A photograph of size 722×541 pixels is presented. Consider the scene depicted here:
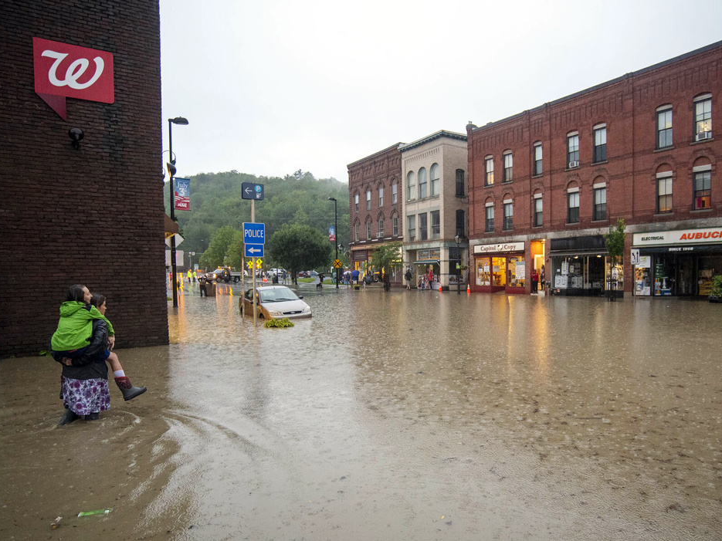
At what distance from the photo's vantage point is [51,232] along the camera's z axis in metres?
9.96

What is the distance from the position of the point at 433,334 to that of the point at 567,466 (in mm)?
8731

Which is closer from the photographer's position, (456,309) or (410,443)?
(410,443)

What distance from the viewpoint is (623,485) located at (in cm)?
386

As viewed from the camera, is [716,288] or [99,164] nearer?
[99,164]

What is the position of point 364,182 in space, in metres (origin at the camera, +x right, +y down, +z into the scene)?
(0.36, -9.76, 54.00)

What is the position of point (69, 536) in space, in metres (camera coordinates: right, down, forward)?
(-1.94, 1.78, 3.25)

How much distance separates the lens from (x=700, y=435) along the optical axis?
4.96 metres

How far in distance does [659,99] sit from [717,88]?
113 inches

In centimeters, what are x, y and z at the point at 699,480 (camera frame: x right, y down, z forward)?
(274, 170, 394)

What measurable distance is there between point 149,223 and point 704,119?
28.1m

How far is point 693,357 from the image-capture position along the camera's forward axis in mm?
9015

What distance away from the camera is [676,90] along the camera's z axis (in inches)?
1049

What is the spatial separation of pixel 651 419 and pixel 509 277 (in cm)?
3238

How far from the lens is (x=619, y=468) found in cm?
420

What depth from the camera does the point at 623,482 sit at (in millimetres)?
3912

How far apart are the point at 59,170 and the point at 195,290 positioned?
129ft

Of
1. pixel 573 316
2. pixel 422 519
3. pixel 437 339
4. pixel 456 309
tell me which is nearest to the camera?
pixel 422 519

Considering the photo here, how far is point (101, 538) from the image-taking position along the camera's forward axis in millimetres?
3231

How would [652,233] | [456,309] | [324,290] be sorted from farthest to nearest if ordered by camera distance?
[324,290], [652,233], [456,309]

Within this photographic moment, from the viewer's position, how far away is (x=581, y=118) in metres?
31.5

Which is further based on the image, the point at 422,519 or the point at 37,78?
the point at 37,78

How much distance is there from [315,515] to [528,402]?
377 centimetres
